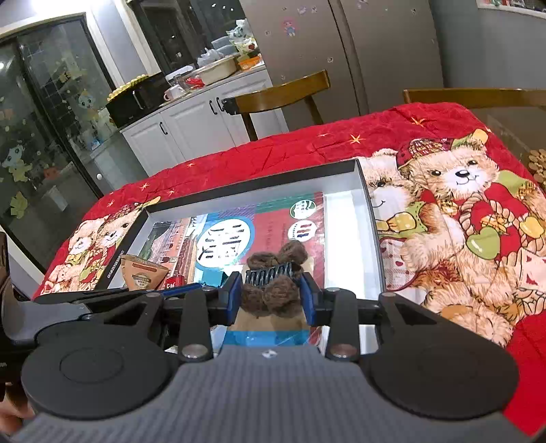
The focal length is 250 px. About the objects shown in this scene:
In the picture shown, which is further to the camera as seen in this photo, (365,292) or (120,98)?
(120,98)

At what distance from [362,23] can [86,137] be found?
2100 millimetres

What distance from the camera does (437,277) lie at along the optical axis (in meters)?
0.175

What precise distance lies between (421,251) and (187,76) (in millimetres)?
2073

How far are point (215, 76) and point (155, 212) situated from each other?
154.6 centimetres

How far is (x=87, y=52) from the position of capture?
58.76 inches

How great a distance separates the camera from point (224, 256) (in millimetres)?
279

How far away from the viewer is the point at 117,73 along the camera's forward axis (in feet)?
5.844

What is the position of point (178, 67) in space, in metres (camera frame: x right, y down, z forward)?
(-0.820, -1.324, 1.880)

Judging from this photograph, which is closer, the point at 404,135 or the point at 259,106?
the point at 404,135

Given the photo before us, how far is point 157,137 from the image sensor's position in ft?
6.029

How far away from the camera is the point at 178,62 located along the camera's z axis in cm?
184.8

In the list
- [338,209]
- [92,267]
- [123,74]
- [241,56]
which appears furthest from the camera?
[123,74]

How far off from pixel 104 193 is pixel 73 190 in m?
0.308

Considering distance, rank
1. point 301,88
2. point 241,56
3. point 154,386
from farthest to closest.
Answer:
point 241,56 → point 301,88 → point 154,386

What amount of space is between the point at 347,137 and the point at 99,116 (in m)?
2.215

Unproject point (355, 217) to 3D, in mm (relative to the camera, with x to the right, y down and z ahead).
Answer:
(87, 1, 251)

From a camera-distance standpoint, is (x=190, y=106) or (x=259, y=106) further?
(x=190, y=106)

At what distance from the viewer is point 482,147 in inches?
9.93

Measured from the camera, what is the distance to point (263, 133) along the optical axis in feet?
5.730

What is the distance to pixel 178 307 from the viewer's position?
0.084 meters

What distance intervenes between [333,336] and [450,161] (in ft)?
1.015

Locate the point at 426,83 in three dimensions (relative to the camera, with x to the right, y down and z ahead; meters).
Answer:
(0.815, -0.696, 1.012)
